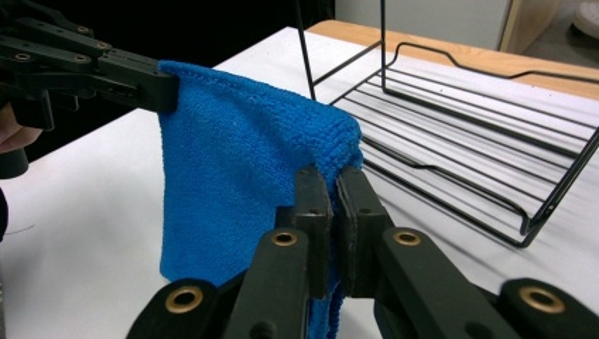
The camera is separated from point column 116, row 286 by 24.7 cm.
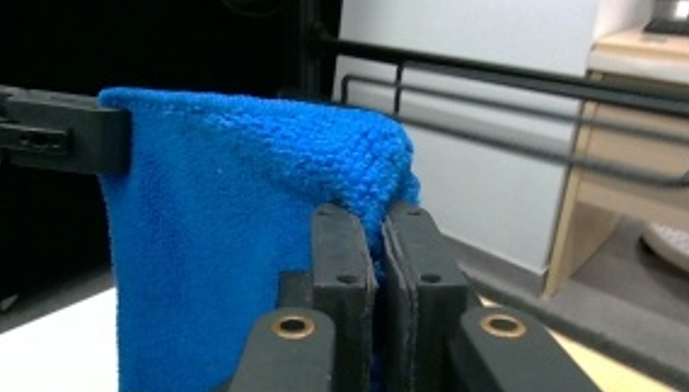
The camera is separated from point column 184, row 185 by 16.1 cm.
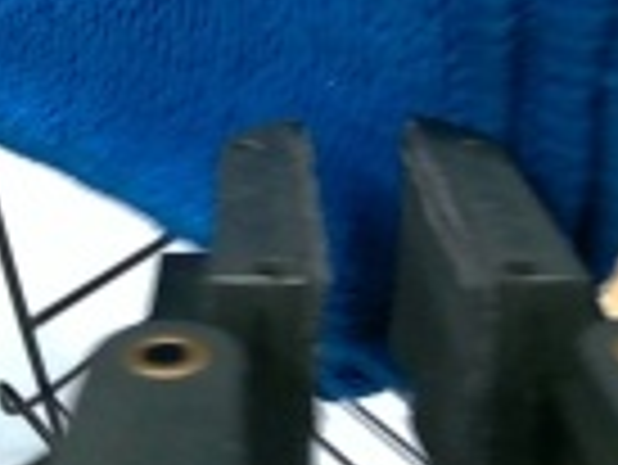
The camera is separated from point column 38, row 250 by 43.3 cm.
